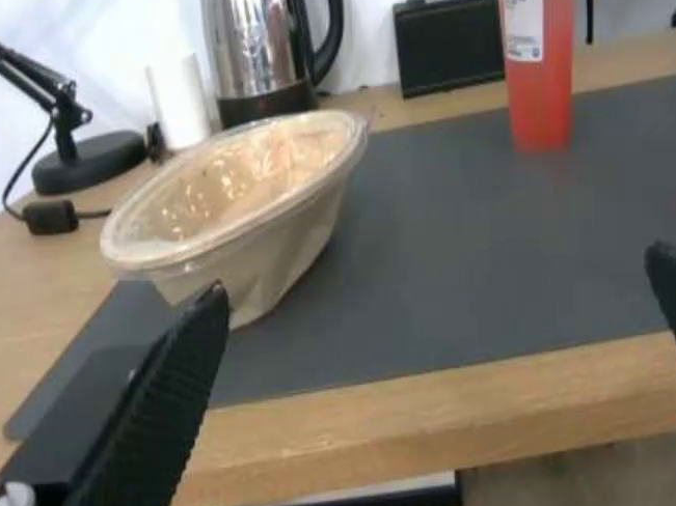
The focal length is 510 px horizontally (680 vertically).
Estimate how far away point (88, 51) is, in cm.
85.9
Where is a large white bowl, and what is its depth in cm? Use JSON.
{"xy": [232, 228], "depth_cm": 26.8}
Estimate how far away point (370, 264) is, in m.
0.371
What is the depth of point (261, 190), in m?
0.414
